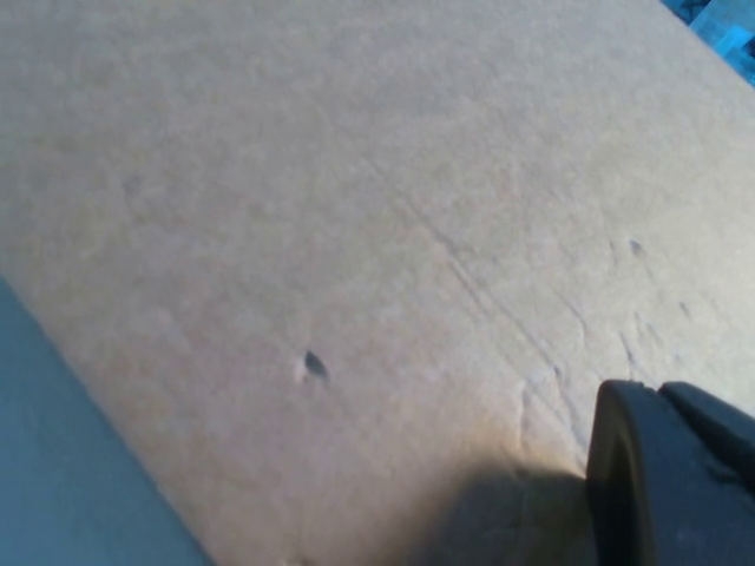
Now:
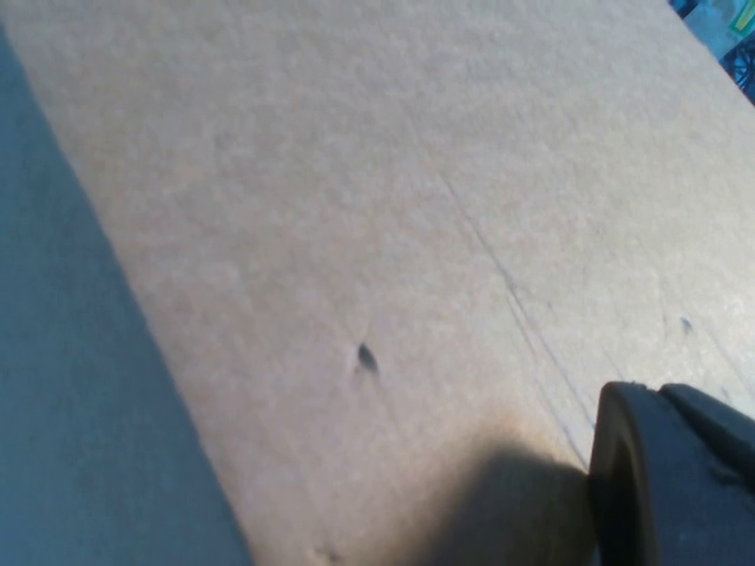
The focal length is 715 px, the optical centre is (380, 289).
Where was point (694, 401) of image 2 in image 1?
on the gripper
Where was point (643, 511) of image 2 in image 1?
on the gripper
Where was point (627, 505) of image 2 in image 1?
on the gripper
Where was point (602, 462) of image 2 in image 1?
on the gripper
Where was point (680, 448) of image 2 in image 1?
on the gripper
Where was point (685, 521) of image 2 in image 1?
on the gripper
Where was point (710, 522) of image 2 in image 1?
on the gripper
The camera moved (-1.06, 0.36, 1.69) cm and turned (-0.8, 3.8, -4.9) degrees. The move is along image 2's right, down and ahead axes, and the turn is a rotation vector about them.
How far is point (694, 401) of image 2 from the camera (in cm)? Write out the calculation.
Match in image 1: it moves with the camera, so can't triangulate
Depth by eye ≈ 10.4 cm
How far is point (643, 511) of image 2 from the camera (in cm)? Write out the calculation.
Match in image 1: it moves with the camera, so can't triangulate
Depth by eye ≈ 7.9 cm
